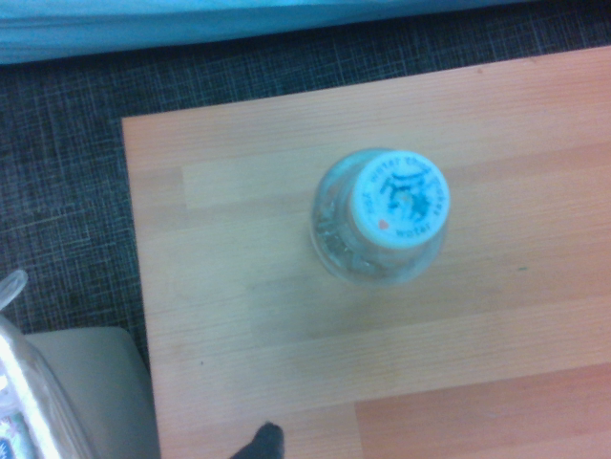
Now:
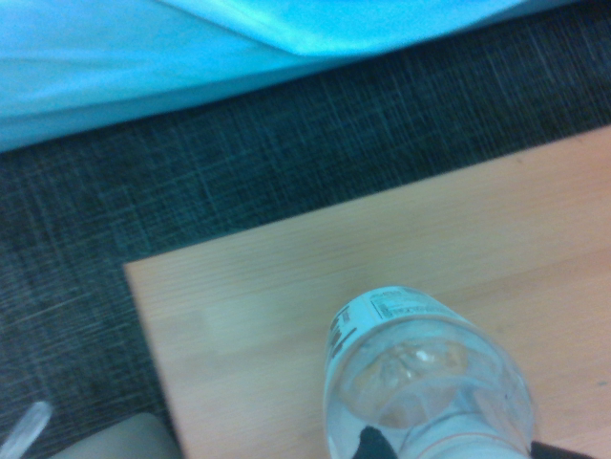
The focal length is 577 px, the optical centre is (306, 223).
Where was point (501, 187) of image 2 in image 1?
[461, 94]
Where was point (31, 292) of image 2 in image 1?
[29, 202]
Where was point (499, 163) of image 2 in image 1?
[462, 73]
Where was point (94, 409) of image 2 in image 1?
[74, 320]
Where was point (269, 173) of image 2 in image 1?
hidden
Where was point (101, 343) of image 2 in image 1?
[90, 259]
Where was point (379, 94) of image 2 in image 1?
[384, 63]
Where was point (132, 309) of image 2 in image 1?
[123, 231]
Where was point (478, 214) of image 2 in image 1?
[437, 115]
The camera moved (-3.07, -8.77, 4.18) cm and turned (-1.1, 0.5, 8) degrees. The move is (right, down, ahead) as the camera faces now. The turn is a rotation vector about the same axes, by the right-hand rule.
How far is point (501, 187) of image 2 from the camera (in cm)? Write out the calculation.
Match in image 1: (461, 94)
Lens distortion: small
With the camera's turn undone = (461, 94) rotated by (1.1, -0.5, -8) degrees = (436, 63)
Parallax in y = 63 − 187 = -124 px
Pixels from centre = 63 − 223 = -160 px
Depth = (focal length × move down − pixels from centre × move ahead) / parallax = (577 × (-8.77) − (-160) × 4.18) / (-124) = (-5060.29 − (-668.8)) / (-124) = -4391.49 / (-124) = 35.4 cm
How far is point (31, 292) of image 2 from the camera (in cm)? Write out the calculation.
Match in image 1: (29, 202)
Lens distortion: small
With the camera's turn undone = (29, 202) rotated by (1.1, -0.5, -8) degrees = (22, 230)
Parallax in y = 230 − 292 = -62 px
Pixels from centre = 230 − 223 = 7 px
Depth = (focal length × move down − pixels from centre × move ahead) / parallax = (577 × (-8.77) − 7 × 4.18) / (-62) = (-5060.29 − 29.26) / (-62) = -5089.55 / (-62) = 82.1 cm
